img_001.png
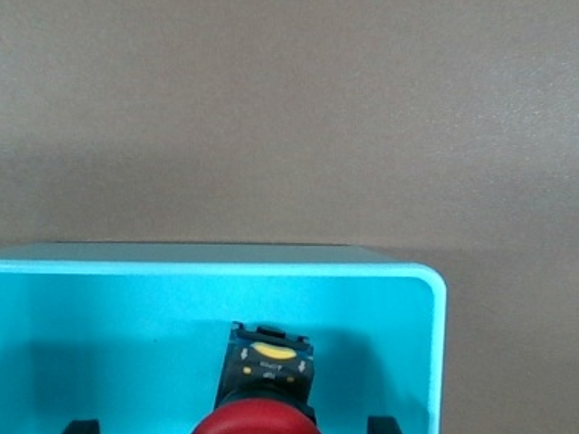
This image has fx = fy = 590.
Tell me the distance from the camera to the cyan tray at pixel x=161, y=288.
About 0.22 m.

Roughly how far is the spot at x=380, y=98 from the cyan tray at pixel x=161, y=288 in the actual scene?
About 0.11 m.

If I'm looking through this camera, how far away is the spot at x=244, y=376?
About 0.17 m.

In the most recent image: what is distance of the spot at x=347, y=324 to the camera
About 0.22 m.

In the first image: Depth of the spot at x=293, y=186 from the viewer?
About 0.22 m.

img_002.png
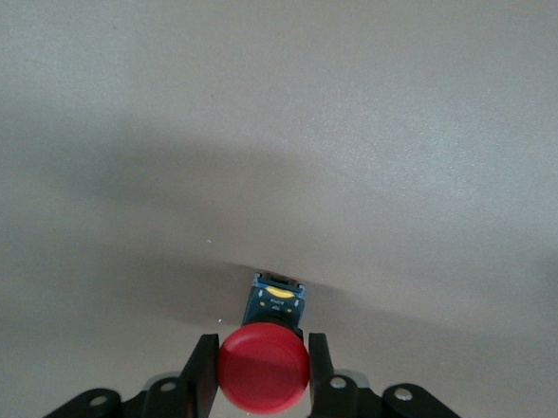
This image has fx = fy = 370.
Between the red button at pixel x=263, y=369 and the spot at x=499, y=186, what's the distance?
About 0.17 m.

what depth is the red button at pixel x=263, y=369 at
About 0.14 m.

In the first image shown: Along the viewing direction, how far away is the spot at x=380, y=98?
About 0.21 m.

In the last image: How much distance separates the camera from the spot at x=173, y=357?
About 0.23 m.

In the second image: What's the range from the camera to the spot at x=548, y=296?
About 0.22 m.

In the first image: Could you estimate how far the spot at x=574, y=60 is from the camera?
About 0.21 m.

